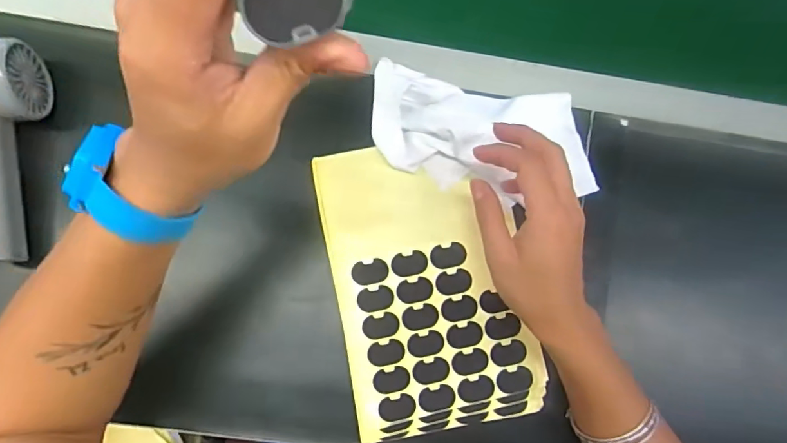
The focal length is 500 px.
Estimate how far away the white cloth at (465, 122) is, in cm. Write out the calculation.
Edge pixels: (372, 117), (588, 161)
Actual span ≈ 17.8 cm
Span in pixels = √((588 − 372)² + (161 − 117)²) = 220 px
Distance from the camera = focal length × actual span / span in pixels = 500 × 17.8 / 220 = 40.5 cm
